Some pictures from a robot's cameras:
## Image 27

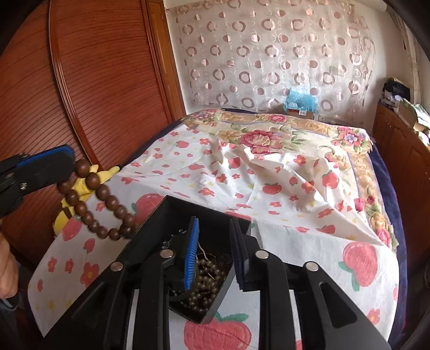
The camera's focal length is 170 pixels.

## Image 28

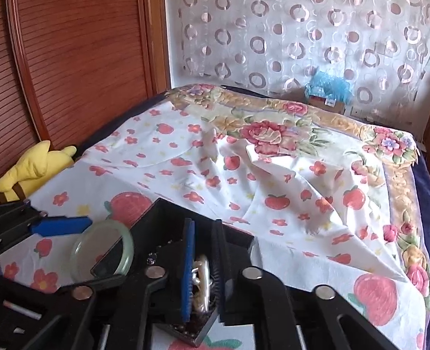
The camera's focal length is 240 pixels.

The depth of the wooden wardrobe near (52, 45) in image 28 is 62.9 centimeters.
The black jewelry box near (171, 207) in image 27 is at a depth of 23.3 centimeters.
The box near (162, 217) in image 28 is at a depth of 28.9 centimeters.
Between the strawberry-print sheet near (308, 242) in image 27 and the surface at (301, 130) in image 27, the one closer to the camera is the strawberry-print sheet near (308, 242) in image 27.
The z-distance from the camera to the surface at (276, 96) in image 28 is 193.3 centimeters.
